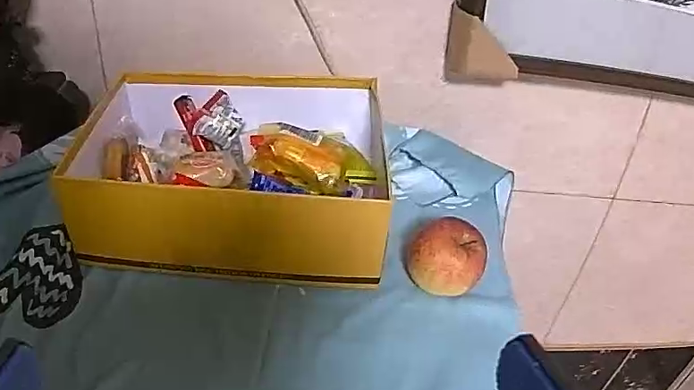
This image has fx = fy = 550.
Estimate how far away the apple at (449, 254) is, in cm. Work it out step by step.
Actual size ≈ 7.9 cm
Endpoints: (421, 289), (472, 226)
Apparent size = √((472 - 421)² + (289 - 226)²) = 81 px
Distance = focal length × actual size / apparent size = 550 × 7.9 / 81 = 53.6 cm
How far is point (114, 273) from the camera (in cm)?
56.3
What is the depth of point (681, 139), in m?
0.677
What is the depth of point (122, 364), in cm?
47.5
